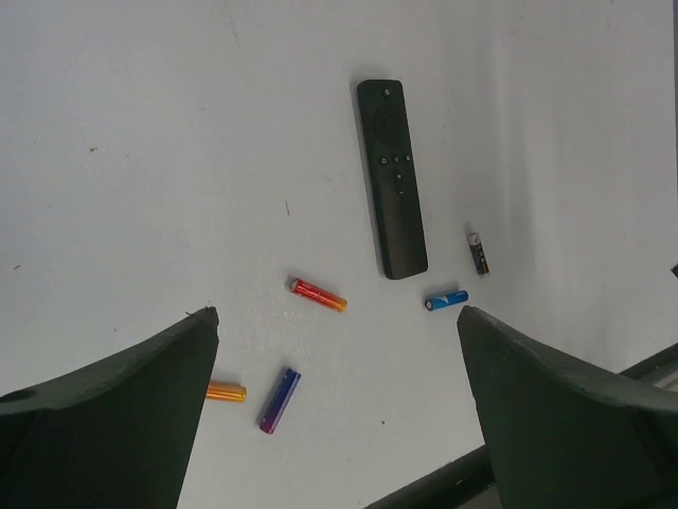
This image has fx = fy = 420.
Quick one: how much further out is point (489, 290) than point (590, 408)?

~319 mm

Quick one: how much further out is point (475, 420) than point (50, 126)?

~178 mm

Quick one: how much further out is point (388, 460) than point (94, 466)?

~256 mm

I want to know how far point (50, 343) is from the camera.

~211 mm

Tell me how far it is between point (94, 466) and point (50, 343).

~169 mm

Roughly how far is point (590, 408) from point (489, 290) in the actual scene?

~333 mm

